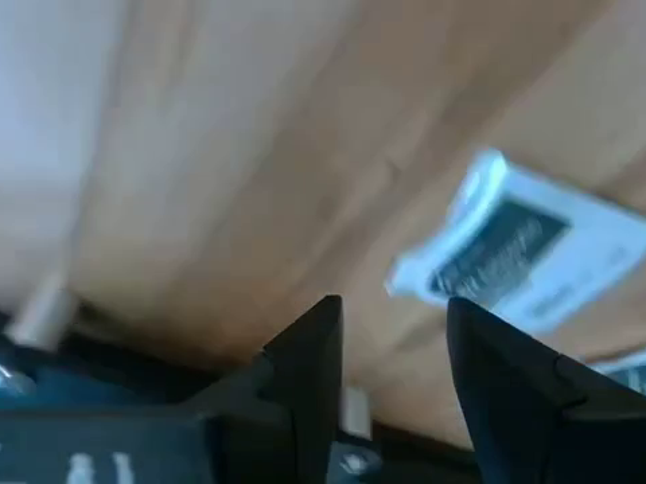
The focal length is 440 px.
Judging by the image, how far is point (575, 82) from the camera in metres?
0.07

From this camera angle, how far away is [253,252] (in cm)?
11.0

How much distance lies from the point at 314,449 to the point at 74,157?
7.4cm

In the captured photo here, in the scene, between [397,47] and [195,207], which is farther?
[195,207]

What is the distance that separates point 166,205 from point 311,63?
0.154ft

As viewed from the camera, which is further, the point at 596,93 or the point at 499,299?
the point at 499,299

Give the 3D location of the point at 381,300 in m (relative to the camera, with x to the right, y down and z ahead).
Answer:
(0.016, 0.016, 0.120)

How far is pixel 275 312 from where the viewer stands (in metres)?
0.13

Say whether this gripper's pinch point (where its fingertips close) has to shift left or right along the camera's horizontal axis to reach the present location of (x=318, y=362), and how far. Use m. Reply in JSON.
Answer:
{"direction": "left", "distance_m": 0.021}

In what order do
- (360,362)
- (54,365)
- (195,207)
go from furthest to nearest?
(360,362), (54,365), (195,207)

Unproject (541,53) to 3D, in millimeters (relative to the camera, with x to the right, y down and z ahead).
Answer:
(38, -33, 72)

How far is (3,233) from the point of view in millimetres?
110

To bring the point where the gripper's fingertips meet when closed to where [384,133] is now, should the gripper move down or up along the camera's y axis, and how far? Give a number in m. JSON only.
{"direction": "up", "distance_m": 0.041}

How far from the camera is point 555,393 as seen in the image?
59mm

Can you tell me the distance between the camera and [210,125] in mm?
86

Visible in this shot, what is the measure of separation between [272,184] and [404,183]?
0.093 ft

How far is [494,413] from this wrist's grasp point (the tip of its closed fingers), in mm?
36

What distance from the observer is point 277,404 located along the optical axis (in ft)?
0.19

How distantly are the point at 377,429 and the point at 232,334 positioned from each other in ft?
0.26

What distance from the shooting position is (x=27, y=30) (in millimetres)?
76

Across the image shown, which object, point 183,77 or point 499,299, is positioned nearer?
point 183,77

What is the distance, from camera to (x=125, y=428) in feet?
0.12

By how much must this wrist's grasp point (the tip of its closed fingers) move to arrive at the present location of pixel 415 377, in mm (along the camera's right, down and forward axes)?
(12, 27, 41)

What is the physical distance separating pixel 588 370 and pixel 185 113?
8.4 centimetres

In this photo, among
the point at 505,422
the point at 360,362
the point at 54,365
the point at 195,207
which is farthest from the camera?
the point at 360,362

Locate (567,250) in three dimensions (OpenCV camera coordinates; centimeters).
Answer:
(6.0, 0.2, 10.2)
